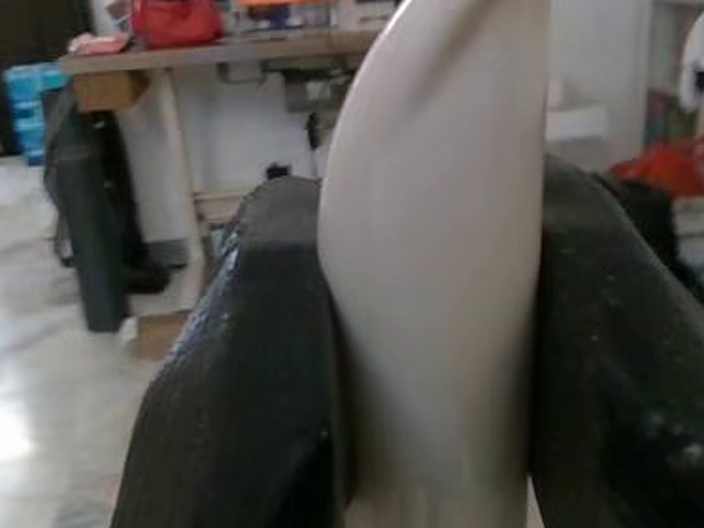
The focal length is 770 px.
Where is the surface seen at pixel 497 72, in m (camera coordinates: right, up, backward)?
(0.012, 0.016, -0.061)

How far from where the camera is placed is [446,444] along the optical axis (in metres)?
0.08

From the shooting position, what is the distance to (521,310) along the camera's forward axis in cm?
6.8

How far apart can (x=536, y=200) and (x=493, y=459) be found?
1.04 inches

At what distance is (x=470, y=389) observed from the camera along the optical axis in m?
0.07

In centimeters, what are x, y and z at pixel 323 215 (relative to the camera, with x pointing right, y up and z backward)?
(-0.3, 0.5, -7.1)

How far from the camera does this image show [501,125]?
0.06 metres

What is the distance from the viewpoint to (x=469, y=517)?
3.15 inches

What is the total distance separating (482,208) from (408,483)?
3.2 cm

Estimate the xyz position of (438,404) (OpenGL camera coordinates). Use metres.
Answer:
(0.008, -0.013, -0.073)

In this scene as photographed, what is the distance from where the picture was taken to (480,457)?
0.249 feet

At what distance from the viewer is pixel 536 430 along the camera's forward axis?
74 millimetres

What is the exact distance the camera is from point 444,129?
0.06 metres

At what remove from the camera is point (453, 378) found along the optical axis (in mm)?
71
